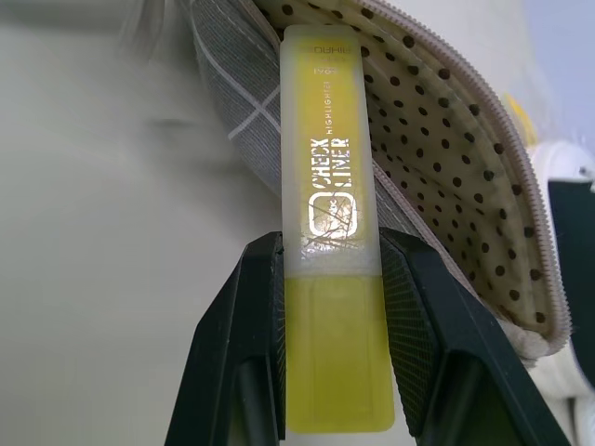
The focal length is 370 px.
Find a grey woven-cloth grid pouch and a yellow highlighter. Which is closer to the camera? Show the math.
Grey woven-cloth grid pouch: pixel (457, 183), depth ≈ 11.8 cm
Yellow highlighter: pixel (339, 383), depth ≈ 8.3 cm
Comparison: 8.3 < 11.8
Answer: yellow highlighter
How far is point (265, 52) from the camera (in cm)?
11.9
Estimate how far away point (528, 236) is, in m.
0.10
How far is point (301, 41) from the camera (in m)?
0.11
